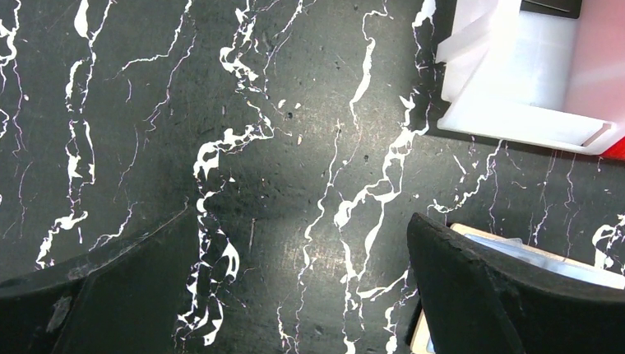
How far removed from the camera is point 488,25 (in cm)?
19.7

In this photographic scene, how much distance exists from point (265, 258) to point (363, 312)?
3.42 inches

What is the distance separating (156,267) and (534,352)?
0.327ft

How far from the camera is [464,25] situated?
25.0 centimetres

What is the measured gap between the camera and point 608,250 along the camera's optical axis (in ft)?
0.962

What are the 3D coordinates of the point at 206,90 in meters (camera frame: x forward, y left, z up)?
(0.249, 0.075, 0.061)

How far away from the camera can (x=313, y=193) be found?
26.2cm

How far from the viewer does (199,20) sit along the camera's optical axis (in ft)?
0.804

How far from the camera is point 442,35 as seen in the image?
26.6 centimetres

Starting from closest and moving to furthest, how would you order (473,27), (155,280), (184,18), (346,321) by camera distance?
1. (155,280)
2. (473,27)
3. (184,18)
4. (346,321)

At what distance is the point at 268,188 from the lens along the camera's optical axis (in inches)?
10.16

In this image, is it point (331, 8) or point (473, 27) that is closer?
point (473, 27)

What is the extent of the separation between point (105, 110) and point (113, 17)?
6.4 cm

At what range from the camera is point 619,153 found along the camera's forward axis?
9.83 inches

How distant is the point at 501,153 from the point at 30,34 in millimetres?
348

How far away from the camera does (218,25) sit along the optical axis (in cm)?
24.7

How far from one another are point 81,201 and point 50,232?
3.1 cm

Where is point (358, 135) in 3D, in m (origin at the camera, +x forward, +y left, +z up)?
(0.263, -0.034, 0.031)

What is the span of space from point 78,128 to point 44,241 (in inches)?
3.27

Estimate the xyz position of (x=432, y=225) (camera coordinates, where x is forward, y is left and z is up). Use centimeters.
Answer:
(12.6, -4.2, -1.7)

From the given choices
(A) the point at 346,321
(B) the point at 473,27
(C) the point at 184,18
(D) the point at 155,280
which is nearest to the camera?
(D) the point at 155,280

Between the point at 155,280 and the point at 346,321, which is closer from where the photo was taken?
the point at 155,280

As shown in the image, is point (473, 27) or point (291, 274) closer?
point (473, 27)
